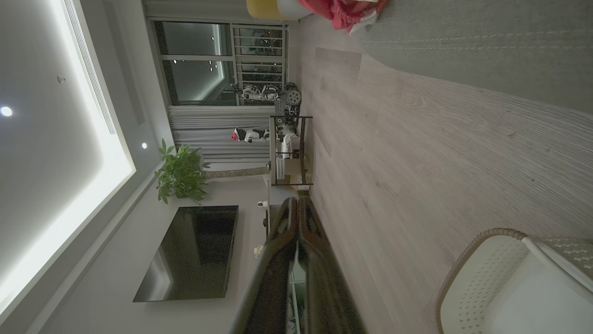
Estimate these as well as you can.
<question>Could you tell me how far apart the point at (66,183) and the point at (217,296) really are in m?</question>
<answer>2.25 meters</answer>
<question>How far apart, point to point, are the point at (52,157) and the point at (409,284) in m?</question>
<answer>3.49 meters</answer>
<question>Could you check if the point at (217,296) is closer to the camera than 1 meter? (Y/N)</question>
<answer>N</answer>
<question>Depth order question: does the point at (52,157) come after the point at (409,284) going away from the camera? (Y/N)</question>
<answer>Y</answer>
